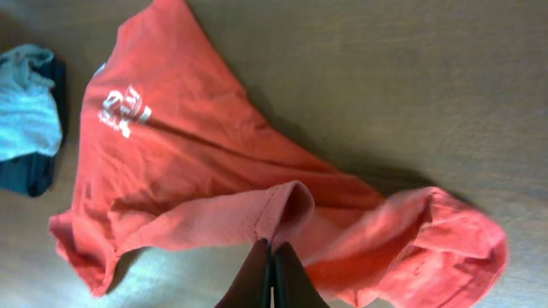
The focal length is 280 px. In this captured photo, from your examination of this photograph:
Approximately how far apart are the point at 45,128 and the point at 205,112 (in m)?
0.313

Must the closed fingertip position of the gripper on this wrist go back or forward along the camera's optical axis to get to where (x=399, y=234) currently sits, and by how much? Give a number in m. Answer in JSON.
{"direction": "forward", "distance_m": 0.193}

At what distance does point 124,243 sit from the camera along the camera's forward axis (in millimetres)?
425

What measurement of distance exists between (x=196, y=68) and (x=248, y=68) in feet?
0.287

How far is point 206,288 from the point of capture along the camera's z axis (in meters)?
0.383

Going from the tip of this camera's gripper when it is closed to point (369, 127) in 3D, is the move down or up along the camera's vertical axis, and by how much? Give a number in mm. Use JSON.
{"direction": "up", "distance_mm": 65}

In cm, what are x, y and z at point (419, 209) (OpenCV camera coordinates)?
(15.2, 5.8, 28.5)

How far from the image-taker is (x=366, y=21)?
350 millimetres

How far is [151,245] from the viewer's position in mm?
399

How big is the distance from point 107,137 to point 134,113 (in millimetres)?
70

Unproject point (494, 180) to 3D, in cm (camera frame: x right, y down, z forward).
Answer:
(22.8, 2.9, 28.2)

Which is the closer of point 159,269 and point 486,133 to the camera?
point 486,133

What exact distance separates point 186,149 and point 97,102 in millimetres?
219

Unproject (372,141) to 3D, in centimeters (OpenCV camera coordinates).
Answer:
(12.0, -1.4, 32.9)

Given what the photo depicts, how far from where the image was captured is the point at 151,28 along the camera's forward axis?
1.552 feet

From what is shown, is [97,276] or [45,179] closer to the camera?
[97,276]

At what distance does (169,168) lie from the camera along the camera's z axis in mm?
429

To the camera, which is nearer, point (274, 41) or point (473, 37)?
point (473, 37)

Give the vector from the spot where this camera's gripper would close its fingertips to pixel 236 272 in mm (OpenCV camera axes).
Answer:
(-46, 125, 276)

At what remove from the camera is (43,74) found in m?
0.519

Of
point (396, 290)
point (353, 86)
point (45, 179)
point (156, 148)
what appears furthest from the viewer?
point (45, 179)

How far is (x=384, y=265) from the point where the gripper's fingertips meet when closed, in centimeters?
23.7

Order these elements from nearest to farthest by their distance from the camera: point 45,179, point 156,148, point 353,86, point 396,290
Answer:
point 396,290
point 353,86
point 156,148
point 45,179

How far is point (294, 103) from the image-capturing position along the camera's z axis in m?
0.371

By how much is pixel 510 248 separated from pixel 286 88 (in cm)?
30.1

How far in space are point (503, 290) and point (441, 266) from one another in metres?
0.059

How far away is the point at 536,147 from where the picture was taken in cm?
27.3
